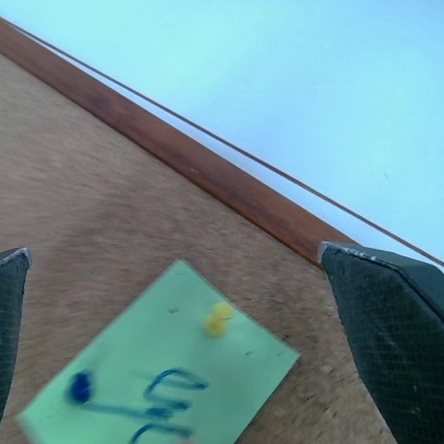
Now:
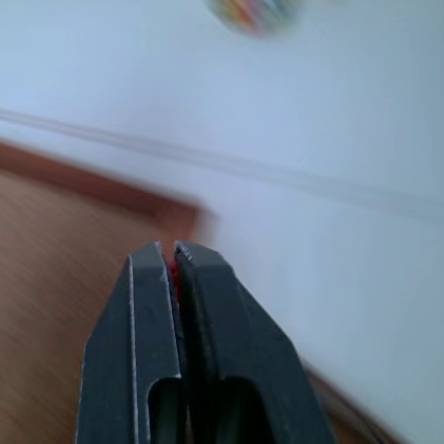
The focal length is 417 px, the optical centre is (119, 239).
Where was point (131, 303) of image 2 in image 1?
on the gripper
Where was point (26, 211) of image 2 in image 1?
[332, 325]
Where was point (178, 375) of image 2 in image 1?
on the gripper
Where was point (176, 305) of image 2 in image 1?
on the gripper
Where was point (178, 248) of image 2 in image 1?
on the gripper
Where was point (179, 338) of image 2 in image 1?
on the gripper
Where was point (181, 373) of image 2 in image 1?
on the gripper
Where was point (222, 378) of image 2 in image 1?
on the gripper
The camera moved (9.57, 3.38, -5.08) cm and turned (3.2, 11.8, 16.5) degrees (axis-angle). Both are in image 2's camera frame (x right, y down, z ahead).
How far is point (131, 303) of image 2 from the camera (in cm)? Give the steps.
Match in image 1: it moves with the camera, so can't triangulate
Depth by eye ≈ 7.1 cm
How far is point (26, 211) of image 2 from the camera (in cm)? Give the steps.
Match in image 1: (332, 325)
Lens distortion: small
Corrected for the turn = (332, 325) rotated by (-3.2, -11.8, -16.5) degrees = (252, 293)
Shift in x = 252 - 26 = 226 px
Pixels from centre = 252 - 119 = 133 px
Depth = (focal length × move right - pixels from centre × move ahead) / shift = (417 × 9.57 - 133 × (-5.08)) / 226 = (3990.69 - (-675.64)) / 226 = 4666.33 / 226 = 20.6 cm
